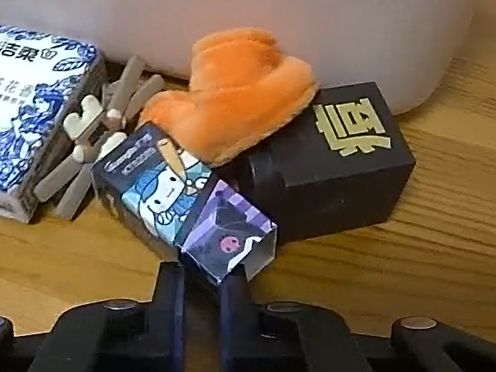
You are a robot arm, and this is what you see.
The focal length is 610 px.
Operator: Is the small carton at <154, 183> more or less of a hazard to an arm working on the left side of the view than to one on the right?
A: more
B: less
Robot: A
Operator: After the wrist spins the camera 360 degrees about its viewing axis, where does the small carton at <154, 183> appear, right or left?
A: right
B: left
Robot: B
